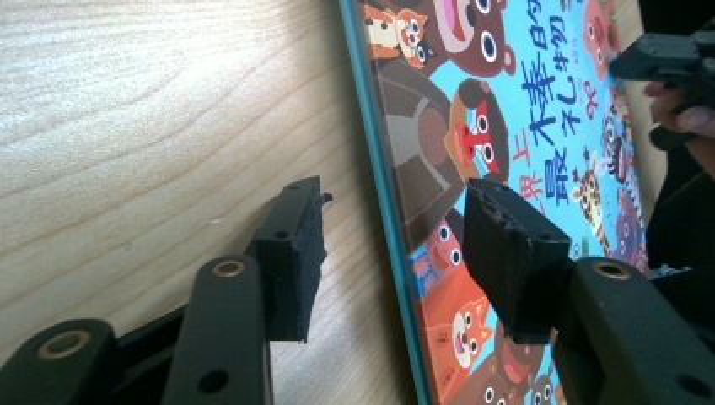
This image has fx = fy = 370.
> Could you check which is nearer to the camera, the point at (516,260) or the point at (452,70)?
point at (516,260)
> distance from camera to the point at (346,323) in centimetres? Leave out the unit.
11.6
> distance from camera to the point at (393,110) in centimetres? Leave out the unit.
10.2
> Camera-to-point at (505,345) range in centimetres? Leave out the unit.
14.5
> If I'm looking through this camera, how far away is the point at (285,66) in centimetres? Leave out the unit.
10.7
